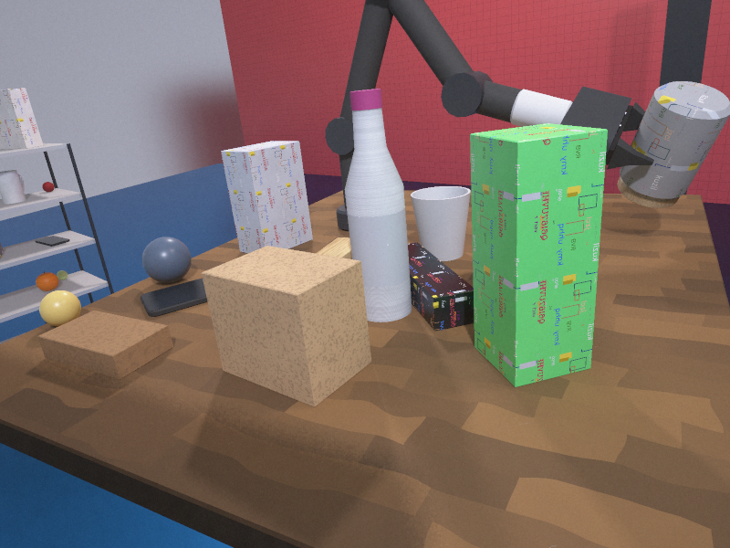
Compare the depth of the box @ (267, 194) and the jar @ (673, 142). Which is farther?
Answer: box
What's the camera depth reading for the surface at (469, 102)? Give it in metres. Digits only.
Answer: 0.702
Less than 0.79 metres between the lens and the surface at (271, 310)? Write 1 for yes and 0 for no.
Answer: 1
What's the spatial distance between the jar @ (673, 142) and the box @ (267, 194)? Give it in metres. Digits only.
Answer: 0.532
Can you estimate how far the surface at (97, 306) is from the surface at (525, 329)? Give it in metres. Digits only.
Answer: 0.542
